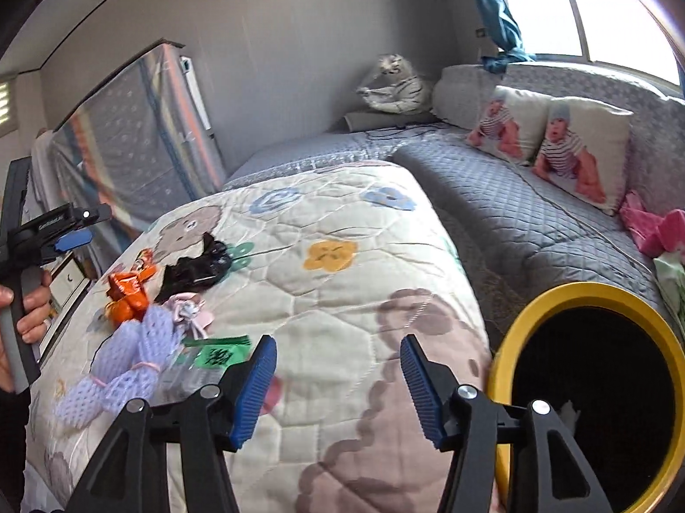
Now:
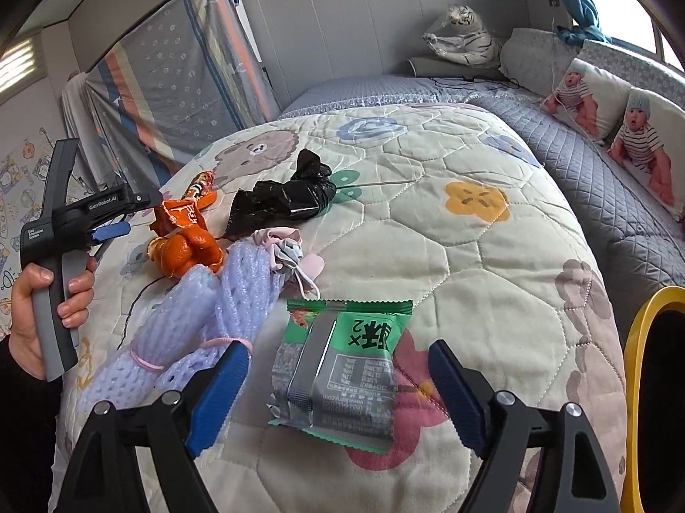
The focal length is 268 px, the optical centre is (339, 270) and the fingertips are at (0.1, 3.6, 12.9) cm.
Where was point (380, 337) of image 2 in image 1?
[221, 358]
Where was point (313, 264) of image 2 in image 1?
[205, 318]
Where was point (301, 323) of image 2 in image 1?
[185, 353]
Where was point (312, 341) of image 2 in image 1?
[187, 362]
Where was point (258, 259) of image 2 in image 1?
[163, 314]
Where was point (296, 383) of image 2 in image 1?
[173, 386]
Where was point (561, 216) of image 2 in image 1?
[412, 253]
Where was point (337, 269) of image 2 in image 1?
[221, 320]
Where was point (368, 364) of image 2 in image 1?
[212, 374]
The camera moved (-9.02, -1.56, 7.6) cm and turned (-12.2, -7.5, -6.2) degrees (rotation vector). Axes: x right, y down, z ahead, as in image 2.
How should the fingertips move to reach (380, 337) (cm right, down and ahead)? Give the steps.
In image 1: (221, 358)
Lens distortion: too large to triangulate
Depth ≈ 12.8 cm
Right of the camera = (x - centre x) × depth / focal length = (380 - 339) × 12.8 / 268 = 2.0 cm
Down from the camera = (y - centre y) × depth / focal length = (337 - 270) × 12.8 / 268 = 3.2 cm
Offset = (right, down, depth) - fingertips = (2.0, 3.2, 12.8) - (0.1, 3.6, 12.9) = (1.9, -0.4, -0.1) cm
If I closed now, would that point be between the fingertips? yes
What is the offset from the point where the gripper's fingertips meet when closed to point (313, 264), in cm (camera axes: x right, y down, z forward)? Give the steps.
In image 1: (205, 318)
Lens distortion: too large to triangulate
Depth ≈ 20.1 cm
Right of the camera = (x - centre x) × depth / focal length = (313 - 339) × 20.1 / 268 = -2.0 cm
Down from the camera = (y - centre y) × depth / focal length = (264 - 270) × 20.1 / 268 = -0.5 cm
Offset = (right, down, depth) - fingertips = (-2.0, -0.5, 20.1) - (0.1, 3.6, 12.9) = (-2.1, -4.1, 7.2) cm
If I closed now, would that point be between the fingertips? no
